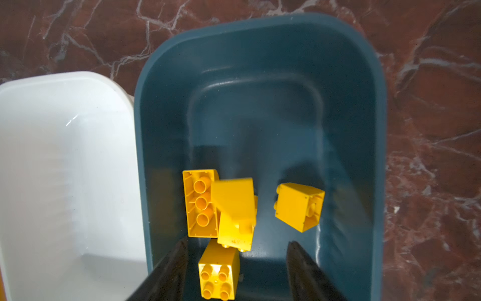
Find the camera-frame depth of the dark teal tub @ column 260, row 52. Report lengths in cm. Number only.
12.9
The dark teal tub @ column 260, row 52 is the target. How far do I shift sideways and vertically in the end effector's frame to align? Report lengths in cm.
right: 2.2, then up: 9.3
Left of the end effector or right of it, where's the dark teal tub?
right
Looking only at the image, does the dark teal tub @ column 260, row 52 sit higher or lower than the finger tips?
higher
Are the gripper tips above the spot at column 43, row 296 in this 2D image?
yes
